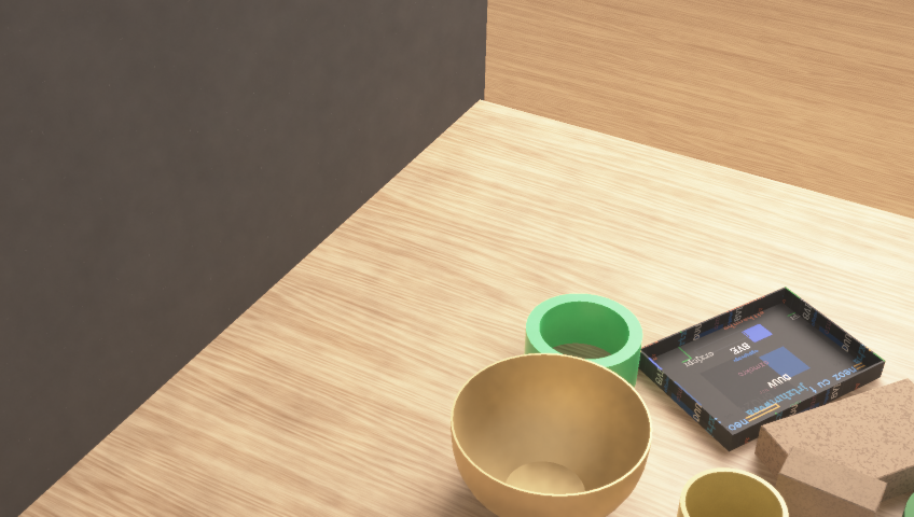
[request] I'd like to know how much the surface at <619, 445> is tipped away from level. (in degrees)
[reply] 57
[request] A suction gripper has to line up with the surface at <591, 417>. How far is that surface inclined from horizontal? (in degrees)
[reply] 59
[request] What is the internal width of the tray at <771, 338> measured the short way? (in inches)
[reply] 4.6
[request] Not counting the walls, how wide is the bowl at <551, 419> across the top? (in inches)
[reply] 5.7
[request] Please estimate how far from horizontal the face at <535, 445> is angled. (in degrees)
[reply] 36
